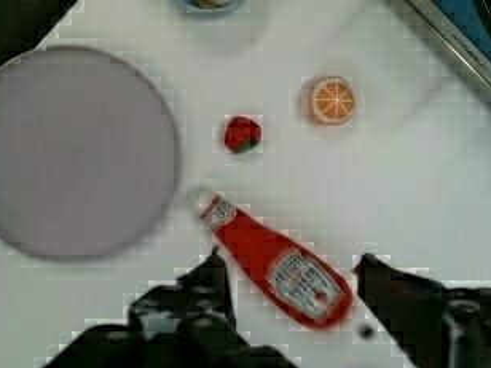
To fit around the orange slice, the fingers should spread 5 cm.
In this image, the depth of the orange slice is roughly 58 cm.
